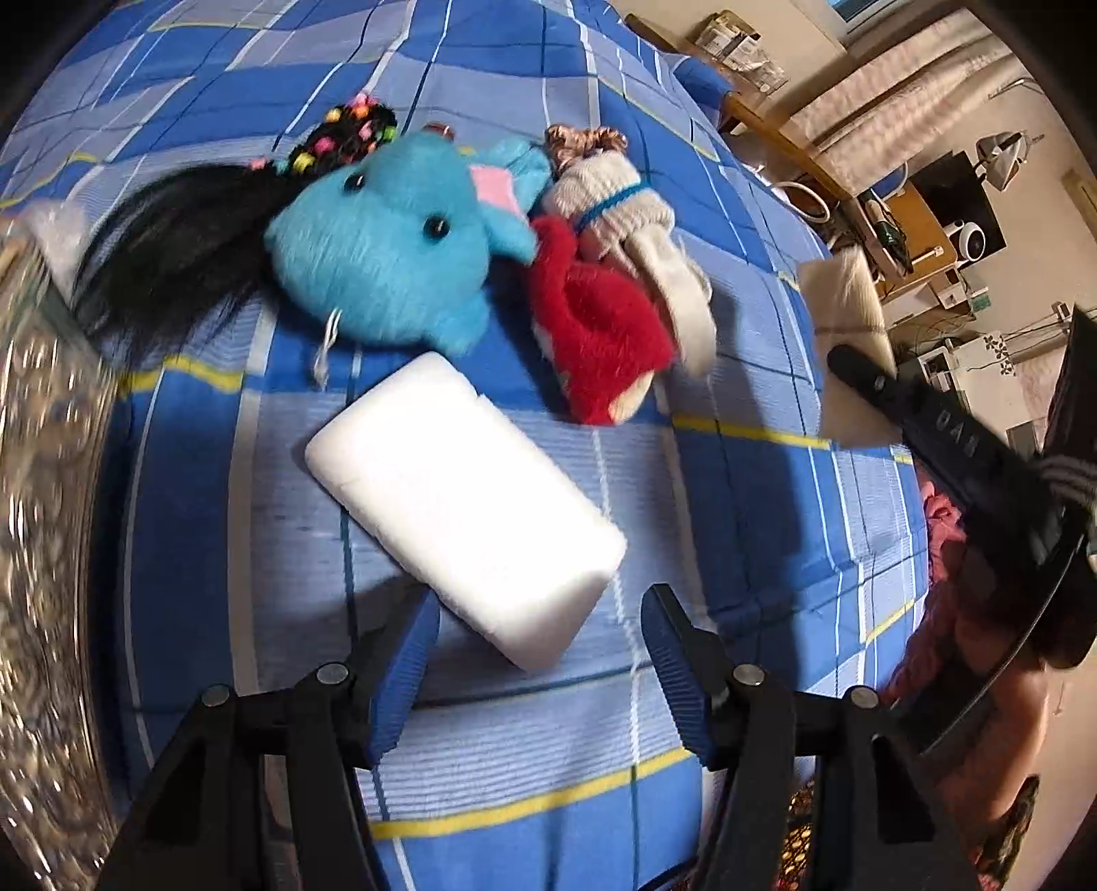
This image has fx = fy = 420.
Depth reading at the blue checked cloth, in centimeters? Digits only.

12.7

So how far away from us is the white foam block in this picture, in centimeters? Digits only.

12.1

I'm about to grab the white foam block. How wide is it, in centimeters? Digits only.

5.5

